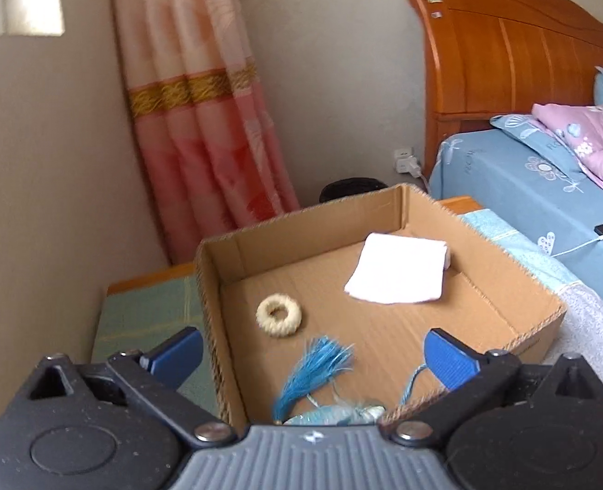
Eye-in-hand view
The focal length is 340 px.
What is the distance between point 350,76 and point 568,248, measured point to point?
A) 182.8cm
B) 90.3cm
B
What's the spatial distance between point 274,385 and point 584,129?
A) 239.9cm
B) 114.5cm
B
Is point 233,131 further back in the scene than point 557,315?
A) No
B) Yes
B
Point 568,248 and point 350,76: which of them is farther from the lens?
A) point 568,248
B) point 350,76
B
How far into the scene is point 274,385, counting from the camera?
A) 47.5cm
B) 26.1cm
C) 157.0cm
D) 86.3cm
B
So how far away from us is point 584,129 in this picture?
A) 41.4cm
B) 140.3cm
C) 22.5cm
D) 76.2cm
D
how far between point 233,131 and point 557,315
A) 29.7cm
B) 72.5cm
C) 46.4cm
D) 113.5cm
B
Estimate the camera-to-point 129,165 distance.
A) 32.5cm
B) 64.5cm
B
